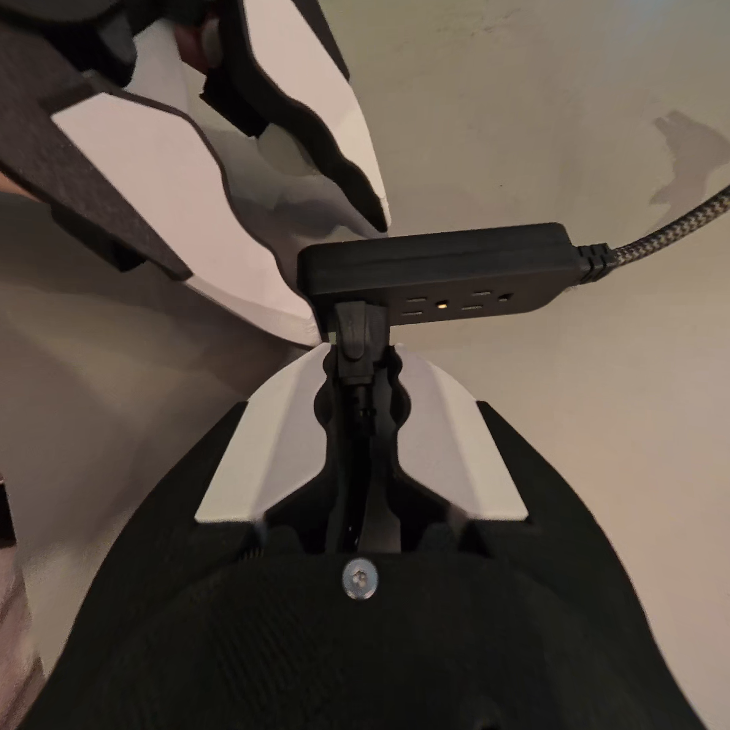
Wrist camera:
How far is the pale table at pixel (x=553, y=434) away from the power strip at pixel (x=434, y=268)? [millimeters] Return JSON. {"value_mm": 94}
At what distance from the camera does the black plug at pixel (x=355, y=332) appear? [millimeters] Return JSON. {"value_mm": 123}
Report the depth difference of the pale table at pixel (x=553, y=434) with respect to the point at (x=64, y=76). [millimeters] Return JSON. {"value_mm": 76}
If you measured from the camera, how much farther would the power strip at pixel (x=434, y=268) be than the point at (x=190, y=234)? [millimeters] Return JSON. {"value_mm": 37}
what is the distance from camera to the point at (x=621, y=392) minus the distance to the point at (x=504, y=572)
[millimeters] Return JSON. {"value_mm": 96}
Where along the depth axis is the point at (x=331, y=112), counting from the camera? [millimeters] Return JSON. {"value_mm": 112}
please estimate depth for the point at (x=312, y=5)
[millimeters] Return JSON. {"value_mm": 101}
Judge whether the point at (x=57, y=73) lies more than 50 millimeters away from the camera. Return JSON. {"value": true}
